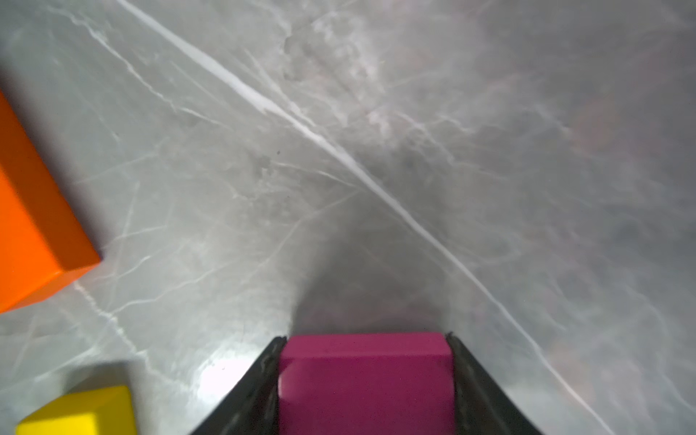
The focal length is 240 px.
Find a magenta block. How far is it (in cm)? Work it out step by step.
Pixel: (371, 382)
Edges: (278, 384), (453, 384)
Span in the image = 453 − 278 = 175 px
Physical span ≈ 5.6 cm
Depth = focal length × physical span / span in the image = 240 × 5.6 / 175 = 7.7 cm
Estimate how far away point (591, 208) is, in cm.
10.0
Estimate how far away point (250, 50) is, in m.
0.10
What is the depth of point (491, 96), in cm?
10.0
